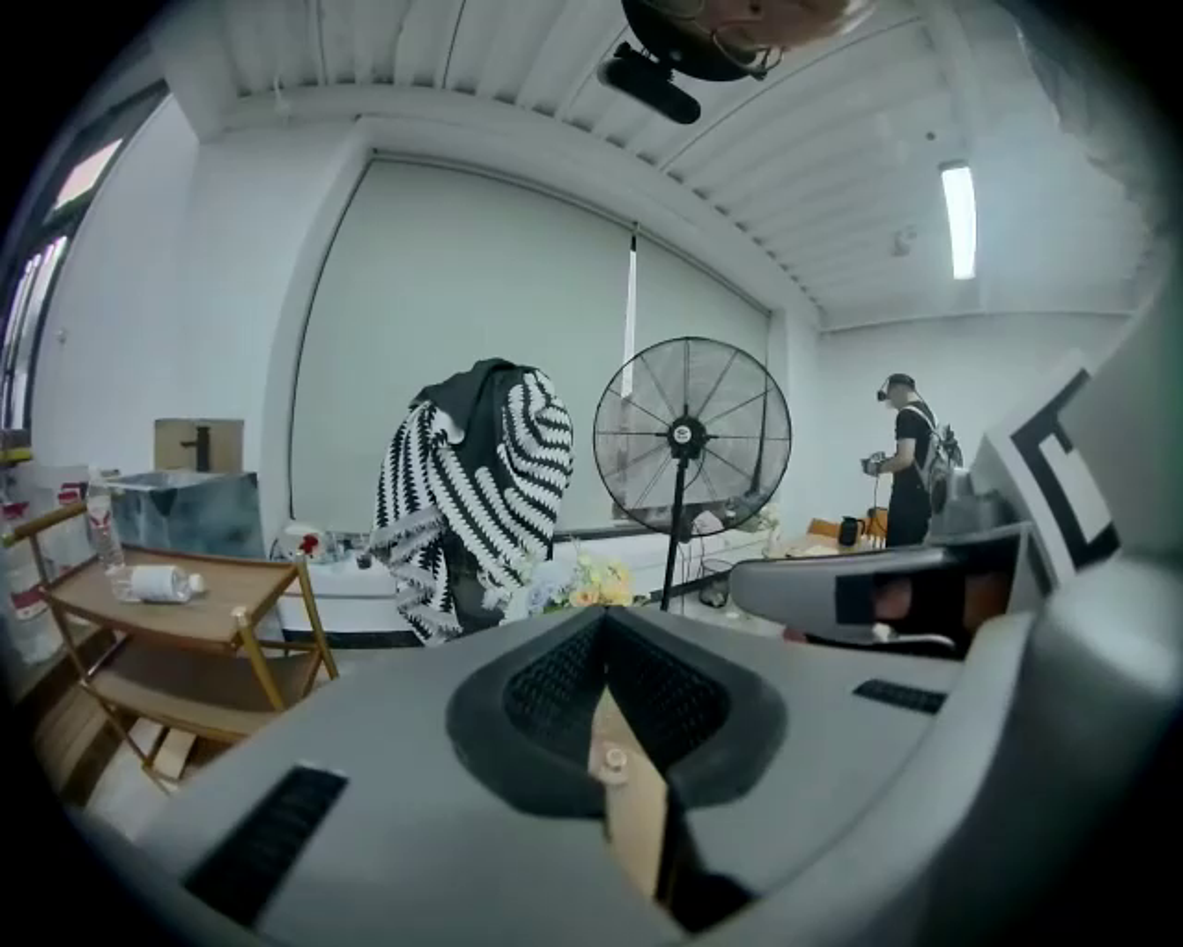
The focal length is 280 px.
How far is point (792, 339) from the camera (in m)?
2.191
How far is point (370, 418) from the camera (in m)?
1.037
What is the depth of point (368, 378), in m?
1.011
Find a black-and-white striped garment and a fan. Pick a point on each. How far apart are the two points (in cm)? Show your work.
Black-and-white striped garment: at (494, 489), depth ≈ 73.2 cm
Fan: at (692, 422), depth ≈ 101.1 cm
Offset across the image ≈ 68.6 cm
Depth offset = 101.1 - 73.2 = 27.9 cm
Distance = √(offset across the image² + depth offset²) = √(68.6² + 27.9²) = 74.1 cm
